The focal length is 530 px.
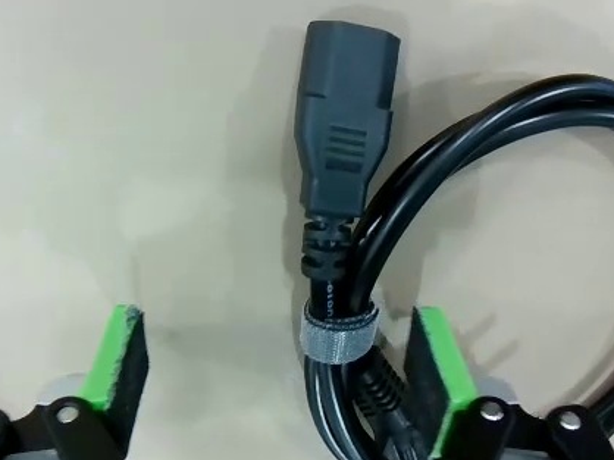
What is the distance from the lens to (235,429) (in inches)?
6.87

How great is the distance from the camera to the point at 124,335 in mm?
120

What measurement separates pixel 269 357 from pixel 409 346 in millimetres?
45

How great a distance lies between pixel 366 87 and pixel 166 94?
1.99 inches

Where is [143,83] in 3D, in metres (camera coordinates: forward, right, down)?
(0.126, -0.041, -0.037)

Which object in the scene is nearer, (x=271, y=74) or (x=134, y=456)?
(x=271, y=74)

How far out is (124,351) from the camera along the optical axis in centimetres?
11.5

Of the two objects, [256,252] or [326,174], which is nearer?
[326,174]

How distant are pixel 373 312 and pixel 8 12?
0.413 feet

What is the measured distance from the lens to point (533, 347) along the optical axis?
0.561 ft

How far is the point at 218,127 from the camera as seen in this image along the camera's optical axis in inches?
5.23

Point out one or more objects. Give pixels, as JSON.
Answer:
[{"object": "grey tie", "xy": [338, 337]}]

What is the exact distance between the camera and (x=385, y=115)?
120 millimetres

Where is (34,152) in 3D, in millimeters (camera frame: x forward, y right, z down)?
(131, -75, -21)

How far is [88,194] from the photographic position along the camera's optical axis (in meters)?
0.137

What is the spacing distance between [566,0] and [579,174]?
0.052m

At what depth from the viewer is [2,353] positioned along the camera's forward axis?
0.156 meters

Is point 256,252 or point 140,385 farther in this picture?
point 256,252
